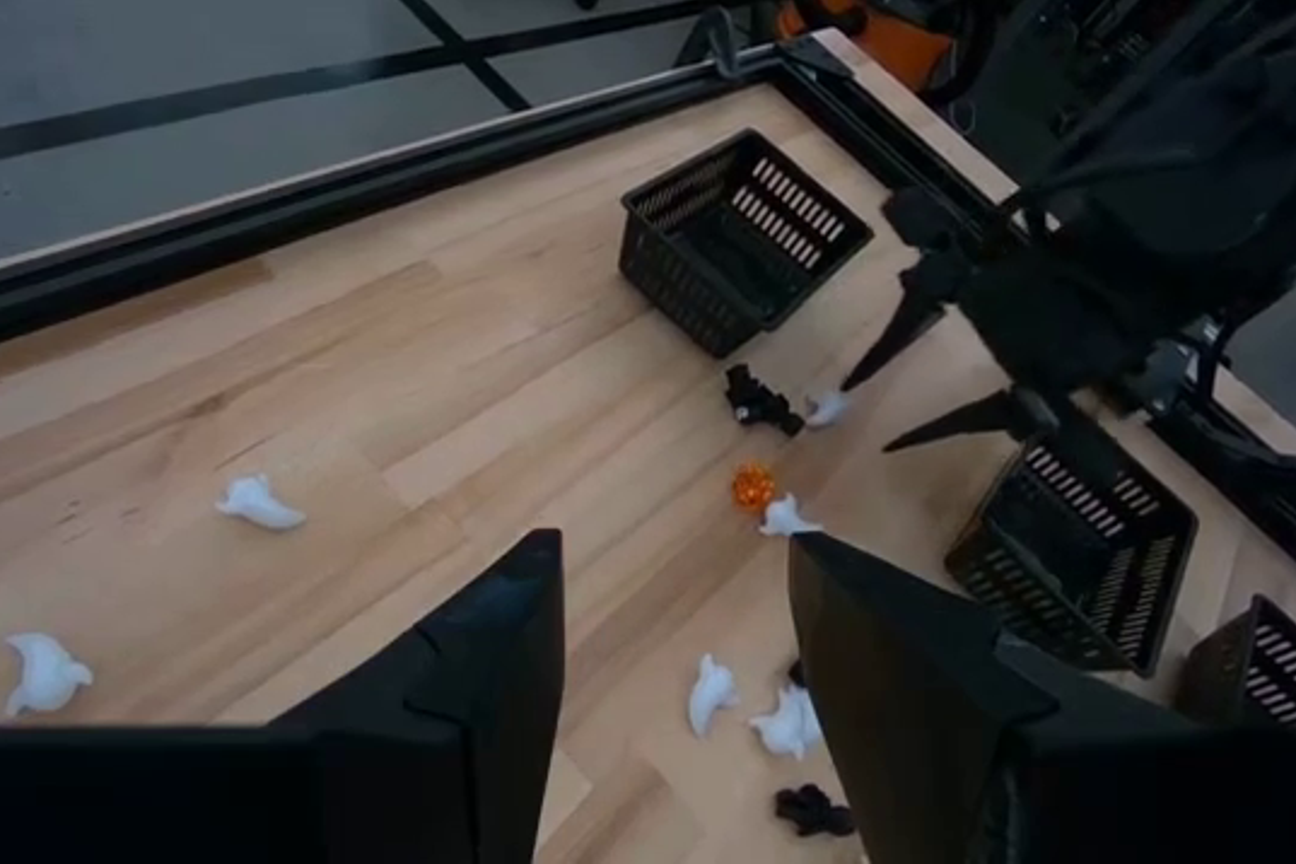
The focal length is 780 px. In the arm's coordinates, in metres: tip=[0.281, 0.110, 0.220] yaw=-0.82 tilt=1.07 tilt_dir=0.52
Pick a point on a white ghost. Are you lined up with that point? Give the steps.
White ghost: pixel (54, 674)
Going straight down, the gripper lands at: (400, 861)
Error right in the picture ≈ -0.125 m
Error up in the picture ≈ 0.045 m
Picture right, in the arm's axes = (cos(yaw), sin(yaw)) = (cos(-0.82), sin(-0.82)) = (0.682, -0.731)
Picture up, in the arm's axes = (-sin(yaw), cos(yaw)) = (0.731, 0.682)
Move = error right · picture right + error up · picture up = -0.125 · (0.682, -0.731) + 0.045 · (0.731, 0.682) = (-0.052, 0.122) m
Goal = tip + move = (0.281, 0.110) + (-0.052, 0.122) = (0.229, 0.232) m
Length of the move = √((-0.052)² + 0.122²) = 0.133 m
Lined up (within 0.02 m)? 0.133 ≥ 0.02, so no
